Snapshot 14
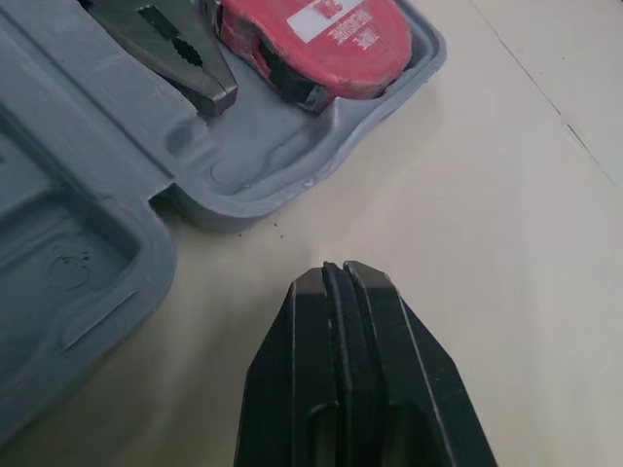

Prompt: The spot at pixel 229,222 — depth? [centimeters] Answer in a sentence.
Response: In this image, the depth of the spot at pixel 229,222 is roughly 11.5 centimeters.

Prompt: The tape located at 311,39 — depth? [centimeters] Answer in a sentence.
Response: Along the camera's viewing axis, the tape located at 311,39 is 13.7 centimeters out.

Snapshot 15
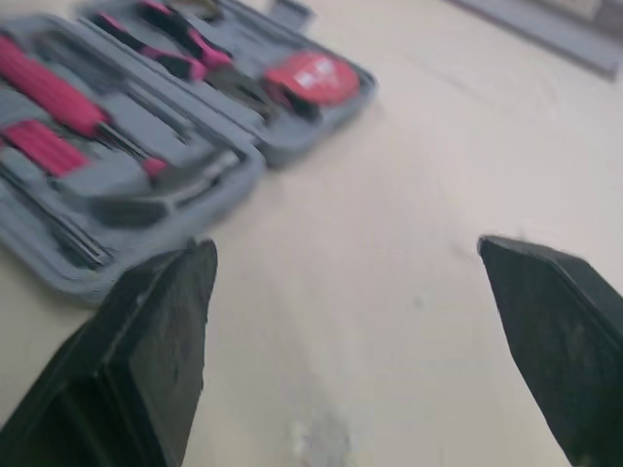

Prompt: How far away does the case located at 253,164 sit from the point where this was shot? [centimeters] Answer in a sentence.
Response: Relative to the camera, the case located at 253,164 sits at a depth of 21.7 centimeters.

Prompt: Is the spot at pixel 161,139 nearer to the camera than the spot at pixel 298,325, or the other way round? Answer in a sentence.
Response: For the spot at pixel 298,325 versus the spot at pixel 161,139, closer to the camera is the spot at pixel 298,325.

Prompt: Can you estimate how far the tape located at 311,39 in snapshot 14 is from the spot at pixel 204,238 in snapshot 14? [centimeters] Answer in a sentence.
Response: In the real scene, the spot at pixel 204,238 in snapshot 14 and the tape located at 311,39 in snapshot 14 are separated by 7.9 centimeters, point to point.

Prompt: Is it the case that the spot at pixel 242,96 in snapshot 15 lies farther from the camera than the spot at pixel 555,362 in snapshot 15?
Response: yep

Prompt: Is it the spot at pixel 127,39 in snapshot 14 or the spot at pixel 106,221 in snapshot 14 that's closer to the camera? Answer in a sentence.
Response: In the depth comparison of the spot at pixel 127,39 in snapshot 14 and the spot at pixel 106,221 in snapshot 14, the closer one is the spot at pixel 106,221 in snapshot 14.

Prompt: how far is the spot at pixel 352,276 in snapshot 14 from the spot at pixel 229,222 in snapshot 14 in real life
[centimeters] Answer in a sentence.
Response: The segment joining the spot at pixel 229,222 in snapshot 14 and the spot at pixel 352,276 in snapshot 14 has a length of 4.9 centimeters.

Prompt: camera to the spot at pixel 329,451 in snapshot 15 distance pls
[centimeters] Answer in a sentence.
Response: The depth of the spot at pixel 329,451 in snapshot 15 is 15.8 centimeters.

